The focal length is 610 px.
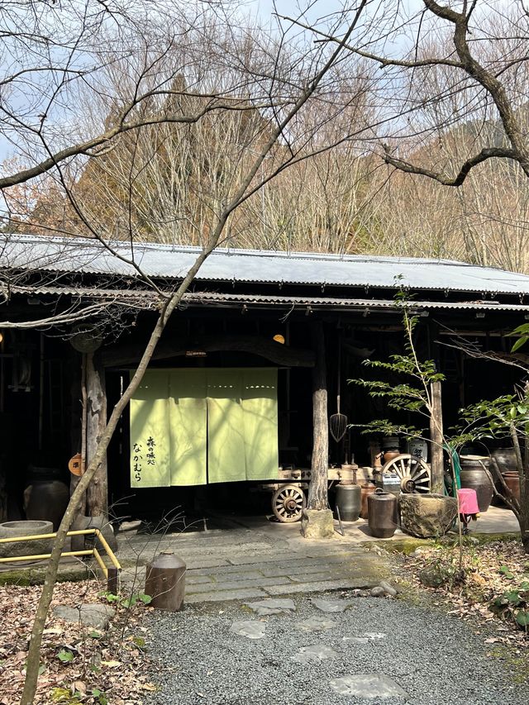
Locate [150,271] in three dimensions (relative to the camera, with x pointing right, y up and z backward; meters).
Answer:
(-1.63, 1.15, -8.66)

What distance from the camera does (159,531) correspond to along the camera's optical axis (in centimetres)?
886

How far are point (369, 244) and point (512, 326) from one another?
10753 mm

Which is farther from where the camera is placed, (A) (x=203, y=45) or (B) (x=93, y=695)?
(A) (x=203, y=45)

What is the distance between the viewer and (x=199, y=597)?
239 inches

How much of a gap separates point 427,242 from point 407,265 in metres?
8.59

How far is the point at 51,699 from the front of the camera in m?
3.69

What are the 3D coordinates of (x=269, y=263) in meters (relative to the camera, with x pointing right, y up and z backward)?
(0.09, 1.56, -10.68)

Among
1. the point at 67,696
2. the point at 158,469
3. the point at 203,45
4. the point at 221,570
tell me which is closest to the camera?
the point at 67,696

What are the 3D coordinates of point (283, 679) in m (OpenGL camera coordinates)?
(0.14, -2.33, -4.34)

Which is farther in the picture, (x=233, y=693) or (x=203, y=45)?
(x=203, y=45)

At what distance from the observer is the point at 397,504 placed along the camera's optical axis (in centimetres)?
850

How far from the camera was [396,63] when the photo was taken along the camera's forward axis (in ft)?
21.5

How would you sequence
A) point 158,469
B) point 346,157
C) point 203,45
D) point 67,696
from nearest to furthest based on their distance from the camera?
point 67,696 < point 203,45 < point 158,469 < point 346,157

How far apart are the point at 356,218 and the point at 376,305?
1221cm

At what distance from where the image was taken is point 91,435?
24.8 ft

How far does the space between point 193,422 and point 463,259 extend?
591 inches

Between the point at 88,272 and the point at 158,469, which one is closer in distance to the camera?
the point at 88,272

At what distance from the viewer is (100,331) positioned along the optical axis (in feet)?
24.5

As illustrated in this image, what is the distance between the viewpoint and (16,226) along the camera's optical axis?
15.5 feet

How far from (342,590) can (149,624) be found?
210cm

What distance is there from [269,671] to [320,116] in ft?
15.9

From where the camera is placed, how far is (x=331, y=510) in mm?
8812
